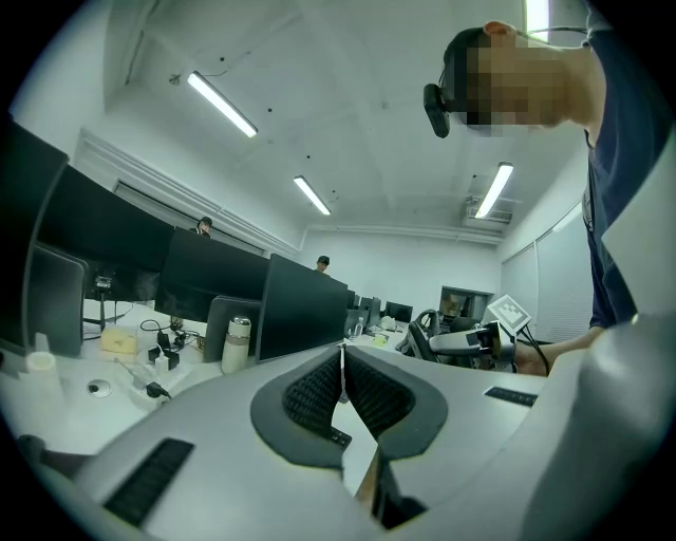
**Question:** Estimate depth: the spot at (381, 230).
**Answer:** 3.79 meters

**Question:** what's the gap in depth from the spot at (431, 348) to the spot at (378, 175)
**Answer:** 2.65 meters

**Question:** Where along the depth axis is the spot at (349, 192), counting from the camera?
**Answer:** 3.52 meters

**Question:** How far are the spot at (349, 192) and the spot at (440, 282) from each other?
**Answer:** 2.91 meters

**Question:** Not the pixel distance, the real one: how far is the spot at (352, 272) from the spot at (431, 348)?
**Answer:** 3.75 meters

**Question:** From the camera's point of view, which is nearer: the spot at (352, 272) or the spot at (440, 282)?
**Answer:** the spot at (440, 282)

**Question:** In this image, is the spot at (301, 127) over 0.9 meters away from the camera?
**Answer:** yes

